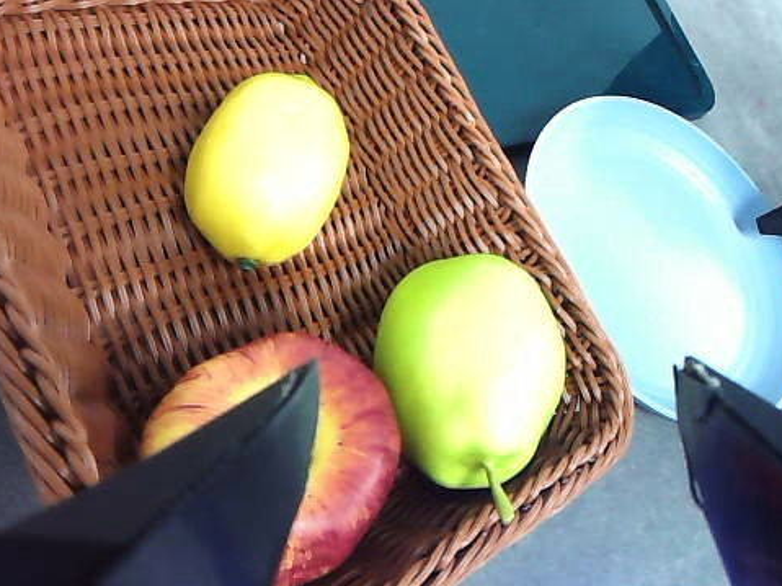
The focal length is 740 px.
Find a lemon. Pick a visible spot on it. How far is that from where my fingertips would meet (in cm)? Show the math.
Where the fingertips would meet: at (506, 412), depth ≈ 12.3 cm
Lemon: at (265, 165), depth ≈ 26.0 cm
Forward = object depth − fingertip depth = 26.0 − 12.3 = 13.7 cm
Right of the fingertips ≈ -8.3 cm
Down from the fingertips ≈ -5.4 cm
Total distance = √(forward² + right² + down²) = √(13.7² + (-8.3)² + (-5.4)²) = 16.9 cm
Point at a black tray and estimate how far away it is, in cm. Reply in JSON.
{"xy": [523, 5], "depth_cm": 46.9}
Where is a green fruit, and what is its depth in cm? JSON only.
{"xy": [470, 366], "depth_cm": 24.4}
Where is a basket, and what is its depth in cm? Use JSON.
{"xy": [64, 38], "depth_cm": 30.1}
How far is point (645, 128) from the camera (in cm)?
45.6
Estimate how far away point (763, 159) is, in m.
0.54
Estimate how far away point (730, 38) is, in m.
0.59
